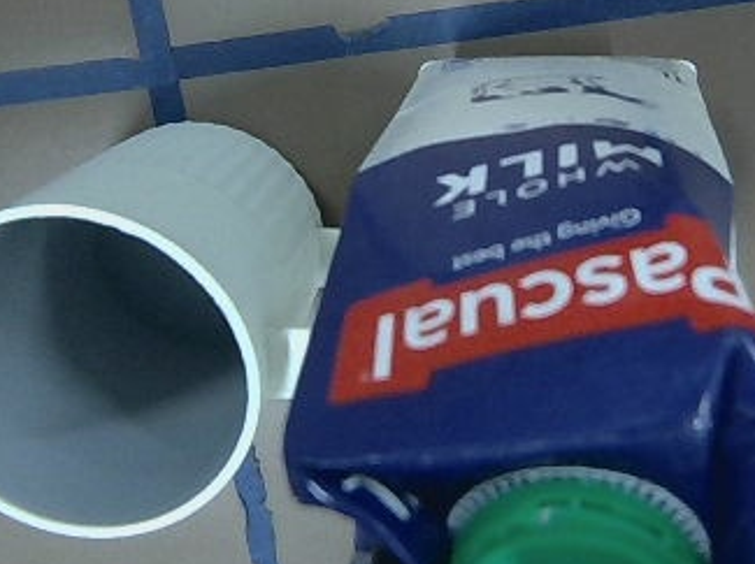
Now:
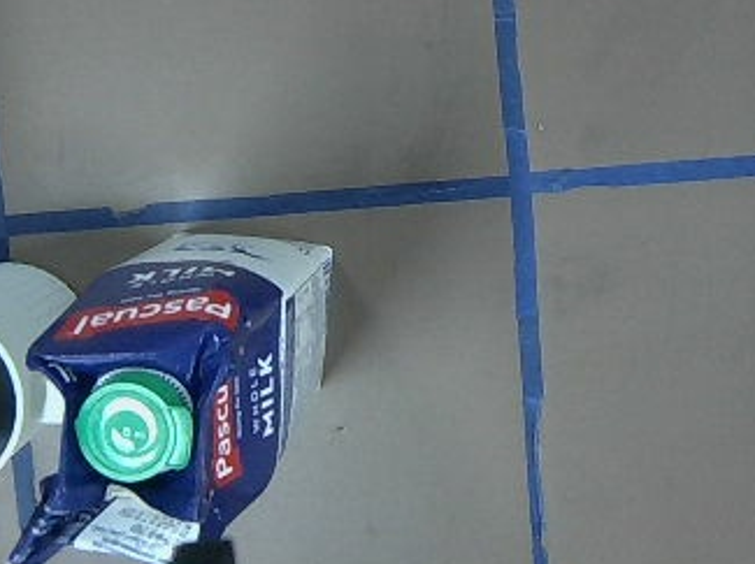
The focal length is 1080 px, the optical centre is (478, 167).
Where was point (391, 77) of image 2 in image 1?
out of view
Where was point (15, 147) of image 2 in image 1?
out of view
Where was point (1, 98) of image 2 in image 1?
out of view
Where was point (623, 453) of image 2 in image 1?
out of view
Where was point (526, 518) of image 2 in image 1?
out of view
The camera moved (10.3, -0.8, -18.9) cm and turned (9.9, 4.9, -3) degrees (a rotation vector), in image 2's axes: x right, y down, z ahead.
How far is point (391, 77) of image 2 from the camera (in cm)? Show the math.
Match in image 1: out of view, so can't triangulate
Depth ≈ 49.8 cm
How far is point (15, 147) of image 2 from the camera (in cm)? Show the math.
Match in image 1: out of view, so can't triangulate
Depth ≈ 50.0 cm
